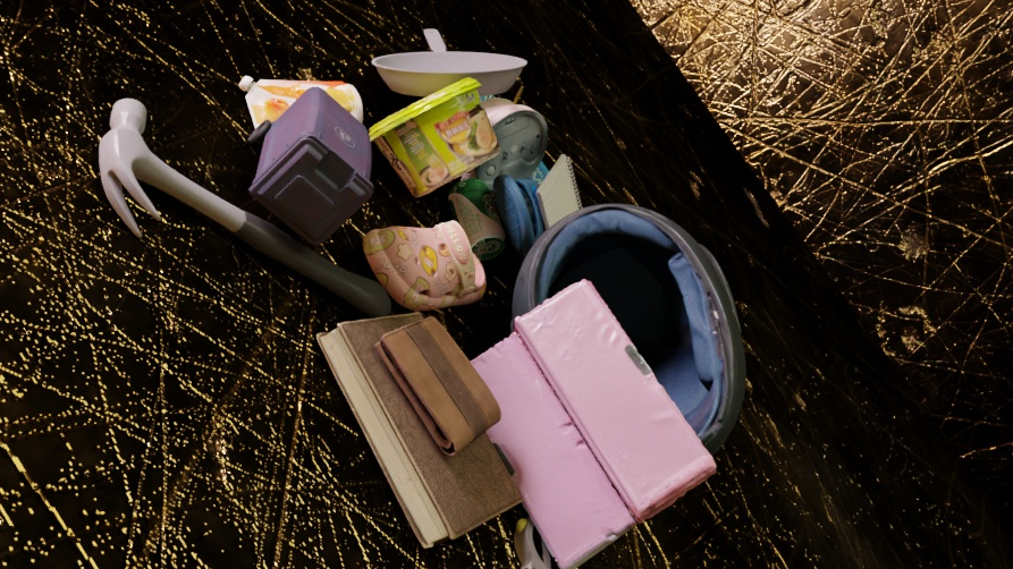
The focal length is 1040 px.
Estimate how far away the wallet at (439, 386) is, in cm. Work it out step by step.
Edges: (404, 325), (476, 438)
Physical size parallel to the image plane ≈ 12.2 cm
Apparent size = √((476 - 404)² + (438 - 325)²) = 134 px
Distance = focal length × physical size / apparent size = 1040 × 12.2 / 134 = 94.7 cm
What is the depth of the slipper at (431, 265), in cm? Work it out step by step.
Edges: (369, 265), (483, 266)
Physical size parallel to the image plane ≈ 12.1 cm
Apparent size = √((483 - 369)² + (266 - 265)²) = 114 px
Distance = focal length × physical size / apparent size = 1040 × 12.1 / 114 = 110.4 cm
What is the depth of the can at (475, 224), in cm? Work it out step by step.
Edges: (463, 178), (493, 258)
Physical size parallel to the image plane ≈ 10.4 cm
Apparent size = √((493 - 463)² + (258 - 178)²) = 85 px
Distance = focal length × physical size / apparent size = 1040 × 10.4 / 85 = 127.2 cm
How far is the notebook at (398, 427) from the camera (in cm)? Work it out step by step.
Edges: (370, 319), (474, 529)
Physical size parallel to the image plane ≈ 21.7 cm
Apparent size = √((474 - 370)² + (529 - 319)²) = 234 px
Distance = focal length × physical size / apparent size = 1040 × 21.7 / 234 = 96.4 cm
